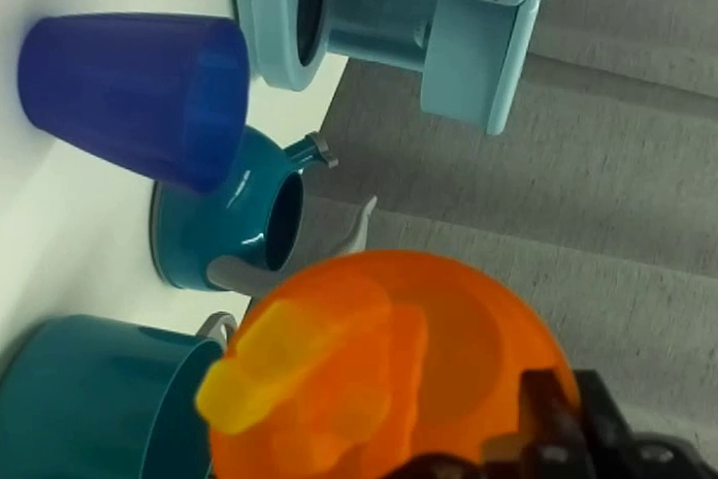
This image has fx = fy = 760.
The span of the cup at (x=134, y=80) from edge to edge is 0.064 m.
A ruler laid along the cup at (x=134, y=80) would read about 0.101 m.
